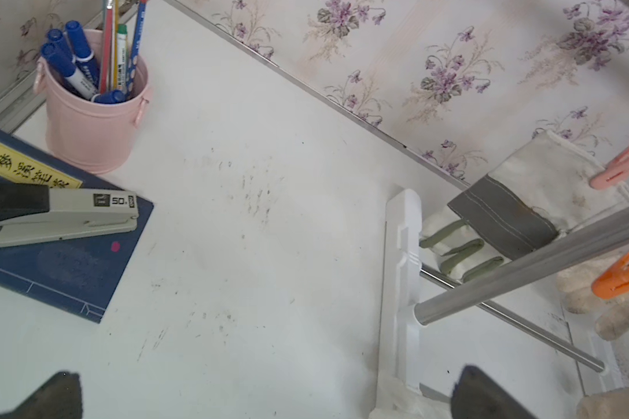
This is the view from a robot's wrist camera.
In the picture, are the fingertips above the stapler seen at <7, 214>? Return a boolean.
false
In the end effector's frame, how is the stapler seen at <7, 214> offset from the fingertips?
21.8 cm to the left, 9.1 cm down, 21.2 cm forward
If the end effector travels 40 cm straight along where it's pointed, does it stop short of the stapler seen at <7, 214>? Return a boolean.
false
